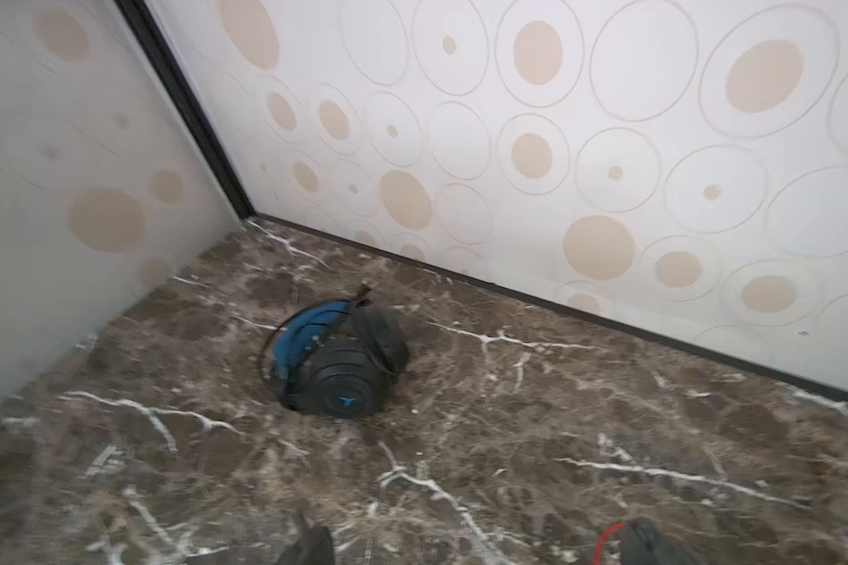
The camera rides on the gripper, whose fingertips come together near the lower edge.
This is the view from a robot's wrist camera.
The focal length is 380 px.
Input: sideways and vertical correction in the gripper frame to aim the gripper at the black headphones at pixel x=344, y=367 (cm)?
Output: left by 15.4, down by 15.2
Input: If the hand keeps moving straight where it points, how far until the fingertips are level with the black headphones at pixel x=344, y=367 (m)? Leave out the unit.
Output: 0.313
